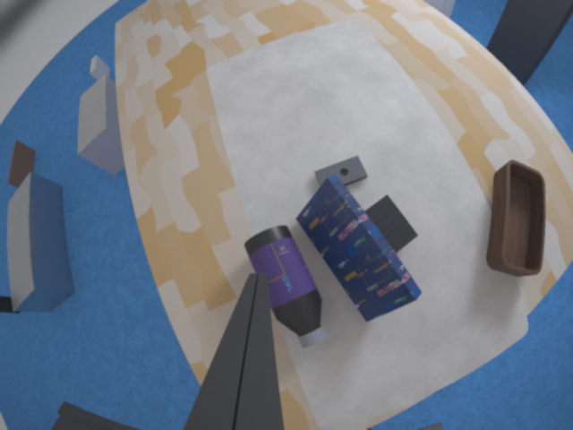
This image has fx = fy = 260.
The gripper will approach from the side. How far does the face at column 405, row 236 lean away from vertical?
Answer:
90°.
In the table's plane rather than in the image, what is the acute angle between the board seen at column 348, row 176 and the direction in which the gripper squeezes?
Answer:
18°.
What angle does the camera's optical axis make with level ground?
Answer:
72°.
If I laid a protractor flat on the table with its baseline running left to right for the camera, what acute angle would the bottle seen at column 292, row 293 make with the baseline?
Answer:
65°.
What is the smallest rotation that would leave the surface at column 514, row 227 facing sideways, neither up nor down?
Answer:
90°.
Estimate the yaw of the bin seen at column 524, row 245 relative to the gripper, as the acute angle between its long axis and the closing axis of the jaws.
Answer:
70°.
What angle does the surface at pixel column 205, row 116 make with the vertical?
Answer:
90°.
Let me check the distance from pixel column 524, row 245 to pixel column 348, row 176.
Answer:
10.6in.
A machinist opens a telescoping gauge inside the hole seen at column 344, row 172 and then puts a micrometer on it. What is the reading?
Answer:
0.4in.
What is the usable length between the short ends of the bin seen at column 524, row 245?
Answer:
5.3in.
